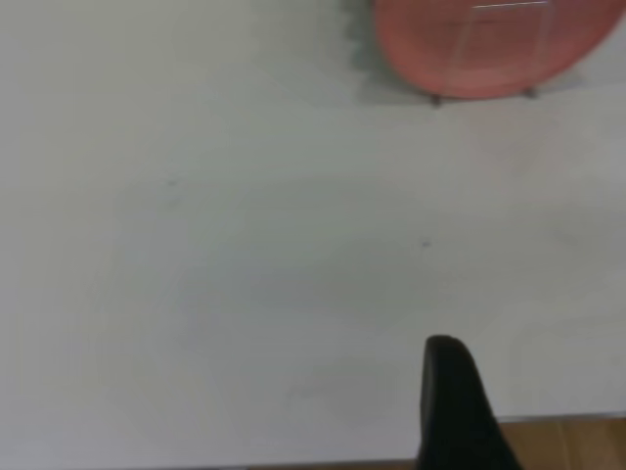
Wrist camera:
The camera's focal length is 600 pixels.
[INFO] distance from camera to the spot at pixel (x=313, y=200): 49.6 centimeters
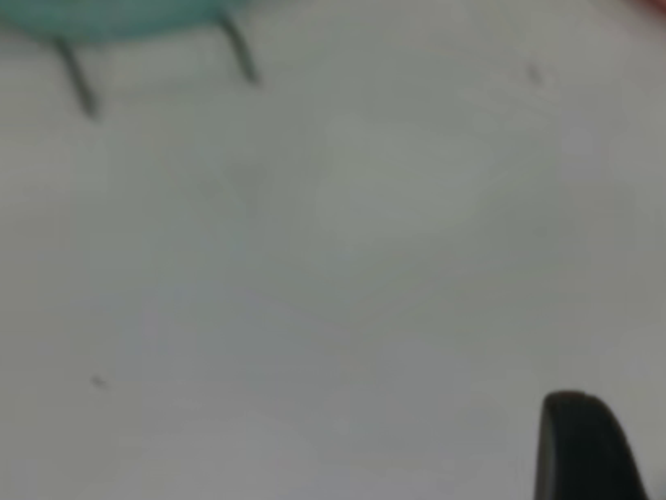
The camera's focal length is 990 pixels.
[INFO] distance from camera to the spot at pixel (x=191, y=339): 45.4 centimeters
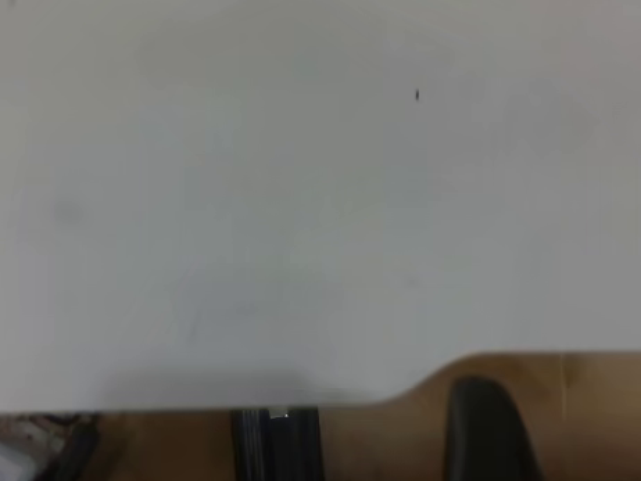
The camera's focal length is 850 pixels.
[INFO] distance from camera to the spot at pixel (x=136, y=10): 43.8 centimeters
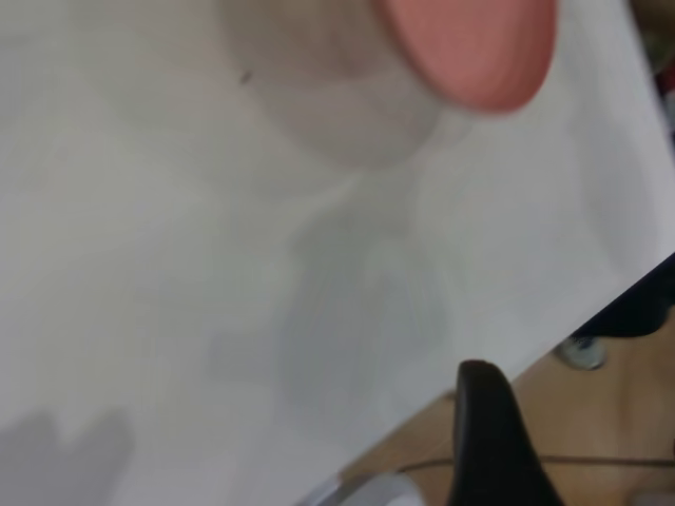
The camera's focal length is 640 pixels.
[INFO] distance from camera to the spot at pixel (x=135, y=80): 35.8 centimeters
